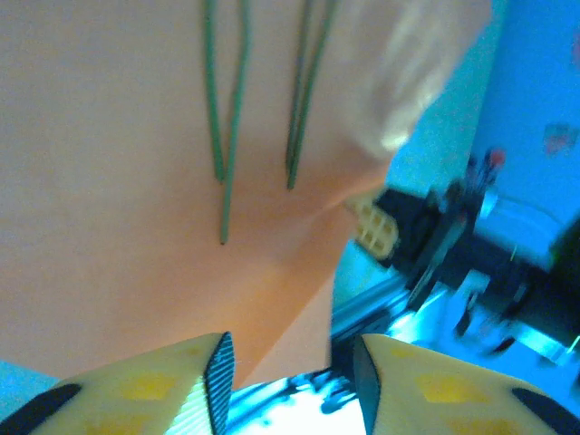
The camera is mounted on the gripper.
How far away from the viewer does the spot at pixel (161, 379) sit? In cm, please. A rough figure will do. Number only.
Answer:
7
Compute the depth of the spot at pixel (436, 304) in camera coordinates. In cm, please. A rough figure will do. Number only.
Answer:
66
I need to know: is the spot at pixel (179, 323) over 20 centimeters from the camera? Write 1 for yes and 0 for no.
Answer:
1
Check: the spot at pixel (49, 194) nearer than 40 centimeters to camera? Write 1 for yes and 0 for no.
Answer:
1
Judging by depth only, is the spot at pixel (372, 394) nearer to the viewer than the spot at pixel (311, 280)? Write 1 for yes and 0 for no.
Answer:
1
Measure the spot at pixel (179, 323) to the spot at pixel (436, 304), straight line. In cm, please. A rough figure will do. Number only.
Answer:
53
